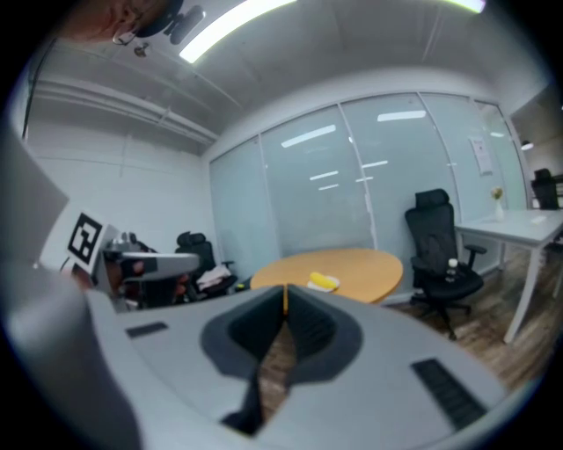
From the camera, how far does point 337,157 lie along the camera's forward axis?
1234 mm

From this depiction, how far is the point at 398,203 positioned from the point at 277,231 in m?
1.30

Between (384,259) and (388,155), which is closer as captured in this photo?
(384,259)

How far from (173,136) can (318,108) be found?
2.34m

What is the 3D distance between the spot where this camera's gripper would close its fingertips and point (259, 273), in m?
0.90

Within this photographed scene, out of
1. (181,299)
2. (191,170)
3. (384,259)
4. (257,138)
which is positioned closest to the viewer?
(384,259)

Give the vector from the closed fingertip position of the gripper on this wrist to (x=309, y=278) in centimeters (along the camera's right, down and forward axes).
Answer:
(15.1, 26.5, 60.8)

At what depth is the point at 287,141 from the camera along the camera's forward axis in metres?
1.45

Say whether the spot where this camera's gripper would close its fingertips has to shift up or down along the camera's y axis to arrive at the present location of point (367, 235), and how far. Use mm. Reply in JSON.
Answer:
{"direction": "down", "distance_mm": 71}

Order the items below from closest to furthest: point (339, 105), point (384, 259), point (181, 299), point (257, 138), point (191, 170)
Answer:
1. point (384, 259)
2. point (181, 299)
3. point (339, 105)
4. point (257, 138)
5. point (191, 170)

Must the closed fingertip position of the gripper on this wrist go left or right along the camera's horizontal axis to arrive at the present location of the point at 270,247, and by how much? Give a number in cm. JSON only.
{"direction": "left", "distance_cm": 15.8}

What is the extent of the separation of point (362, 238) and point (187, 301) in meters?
1.87

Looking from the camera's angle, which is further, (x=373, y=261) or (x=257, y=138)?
(x=257, y=138)

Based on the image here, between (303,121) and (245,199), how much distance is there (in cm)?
122.4

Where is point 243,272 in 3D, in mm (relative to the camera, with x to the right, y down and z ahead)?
(-602, 750, 1849)

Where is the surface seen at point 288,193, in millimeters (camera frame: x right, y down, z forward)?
(57, -323, 1476)

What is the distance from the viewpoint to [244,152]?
1.72m

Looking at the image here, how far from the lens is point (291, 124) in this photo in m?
1.41

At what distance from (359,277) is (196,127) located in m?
2.59

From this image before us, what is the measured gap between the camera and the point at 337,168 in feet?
4.08

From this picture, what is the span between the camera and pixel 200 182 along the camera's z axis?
6.725 ft

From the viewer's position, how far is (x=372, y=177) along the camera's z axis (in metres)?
1.10

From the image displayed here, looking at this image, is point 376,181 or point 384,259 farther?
point 376,181

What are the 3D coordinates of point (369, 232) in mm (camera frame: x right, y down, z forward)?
(829, 98, 1150)

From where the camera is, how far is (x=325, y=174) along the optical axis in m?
1.30

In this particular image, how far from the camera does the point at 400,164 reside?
3.189 feet

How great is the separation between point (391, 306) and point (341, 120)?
208.9 cm
